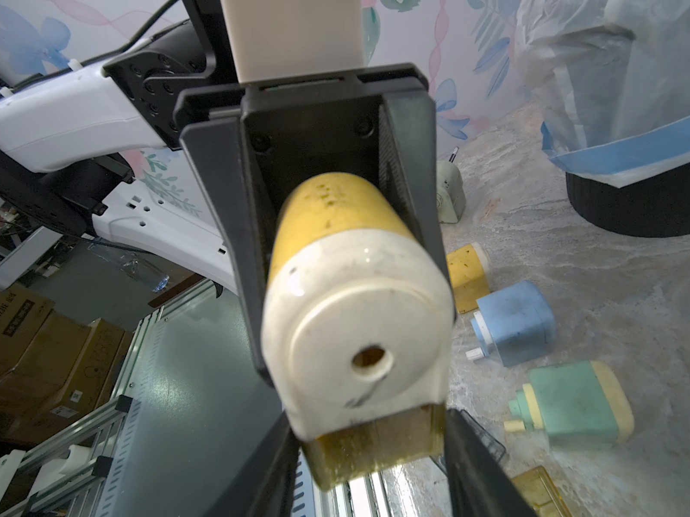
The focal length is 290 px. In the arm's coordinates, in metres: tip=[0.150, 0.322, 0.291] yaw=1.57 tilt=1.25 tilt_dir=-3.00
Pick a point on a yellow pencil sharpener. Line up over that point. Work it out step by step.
Yellow pencil sharpener: at (356, 313)
Where the gripper would land: (378, 423)
Error right in the picture ≈ 0.018 m (measured parallel to the ground, though from here the point appears left of the landing spot)
Error up in the picture ≈ 0.004 m
Picture right, in the arm's axes = (cos(yaw), sin(yaw)) = (cos(1.57), sin(1.57)) = (0.001, 1.000)
Picture up, in the arm's axes = (-sin(yaw), cos(yaw)) = (-1.000, 0.001)
Move = error right × picture right + error up × picture up = 0.018 × (0.001, 1.000) + 0.004 × (-1.000, 0.001) = (-0.004, 0.018) m
New position = tip + move = (0.150, 0.322) + (-0.004, 0.018) = (0.146, 0.340) m
Distance to move = √((-0.004)² + 0.018²) = 0.018 m
Lined up before moving (within 0.02 m)? 0.018 < 0.02, so yes
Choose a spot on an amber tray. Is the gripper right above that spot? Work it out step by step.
Amber tray: at (375, 452)
Where the gripper would land: (378, 423)
Error right in the picture ≈ -0.001 m
Error up in the picture ≈ -0.008 m
Picture right, in the arm's axes = (cos(yaw), sin(yaw)) = (cos(1.57), sin(1.57)) = (0.001, 1.000)
Picture up, in the arm's axes = (-sin(yaw), cos(yaw)) = (-1.000, 0.001)
Move = error right × picture right + error up × picture up = -0.001 × (0.001, 1.000) + (-0.008) × (-1.000, 0.001) = (0.008, -0.001) m
New position = tip + move = (0.150, 0.322) + (0.008, -0.001) = (0.158, 0.321) m
Distance to move = √(0.008² + (-0.001)²) = 0.008 m
Lined up (within 0.02 m)? 0.008 < 0.02, so yes
